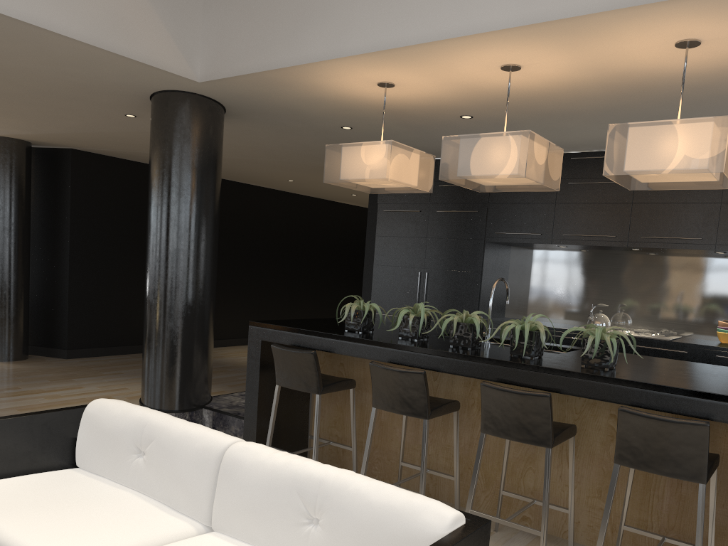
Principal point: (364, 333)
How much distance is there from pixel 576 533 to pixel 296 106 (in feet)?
12.3

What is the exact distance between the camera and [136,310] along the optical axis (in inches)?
358

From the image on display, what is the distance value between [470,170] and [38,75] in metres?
3.35

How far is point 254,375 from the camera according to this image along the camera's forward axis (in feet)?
14.2

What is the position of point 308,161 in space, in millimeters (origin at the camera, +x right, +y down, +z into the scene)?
(-677, -2114, 7710)

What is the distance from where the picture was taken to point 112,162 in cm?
851

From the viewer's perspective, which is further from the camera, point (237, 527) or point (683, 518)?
point (683, 518)

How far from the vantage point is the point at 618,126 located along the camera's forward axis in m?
3.13

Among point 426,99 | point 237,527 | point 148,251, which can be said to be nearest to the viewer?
point 237,527

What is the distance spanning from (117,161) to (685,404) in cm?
799

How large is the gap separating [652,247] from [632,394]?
129 inches

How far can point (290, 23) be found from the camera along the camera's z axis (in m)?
4.01

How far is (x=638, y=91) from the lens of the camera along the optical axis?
4.02 metres

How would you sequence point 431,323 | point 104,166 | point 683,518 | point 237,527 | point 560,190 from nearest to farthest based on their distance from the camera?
point 237,527 < point 683,518 < point 560,190 < point 431,323 < point 104,166

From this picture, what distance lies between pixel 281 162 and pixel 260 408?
4538mm

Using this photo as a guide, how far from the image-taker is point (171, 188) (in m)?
4.91

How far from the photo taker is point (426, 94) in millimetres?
4451

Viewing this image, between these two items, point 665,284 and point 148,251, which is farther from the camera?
point 665,284

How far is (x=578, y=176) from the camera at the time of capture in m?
6.02

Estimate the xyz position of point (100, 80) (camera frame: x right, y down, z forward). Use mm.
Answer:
(-1972, -1890, 4698)

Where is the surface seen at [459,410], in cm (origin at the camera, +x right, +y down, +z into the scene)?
(62, 50, 404)

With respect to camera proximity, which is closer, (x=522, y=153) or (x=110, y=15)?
(x=522, y=153)

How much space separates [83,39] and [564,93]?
10.1 feet
